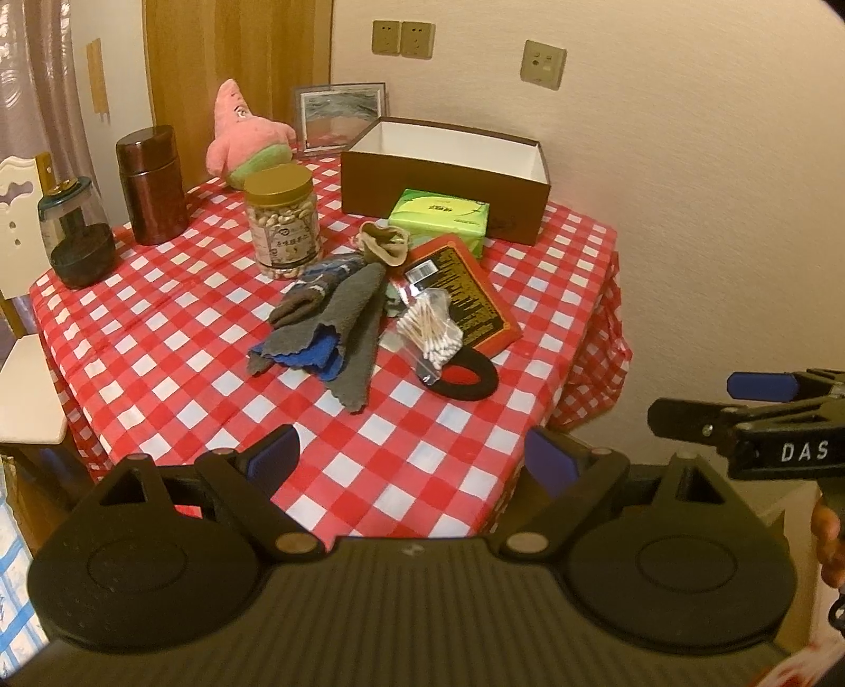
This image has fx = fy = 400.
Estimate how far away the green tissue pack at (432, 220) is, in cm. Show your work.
Physical span ~ 12.9 cm
Edge pixels: (392, 212), (485, 231)
Span in the image = sqrt((485 - 392)**2 + (231 - 212)**2) = 95 px
Distance = focal length * physical span / span in the image = 400 * 12.9 / 95 = 54.3 cm
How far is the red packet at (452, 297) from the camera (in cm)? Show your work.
Physical span ~ 16.3 cm
Edge pixels: (418, 246), (493, 356)
Span in the image = sqrt((493 - 418)**2 + (356 - 246)**2) = 133 px
Distance = focal length * physical span / span in the image = 400 * 16.3 / 133 = 49.0 cm
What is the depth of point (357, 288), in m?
0.418
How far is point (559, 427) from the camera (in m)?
1.102
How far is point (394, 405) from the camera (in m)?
0.398
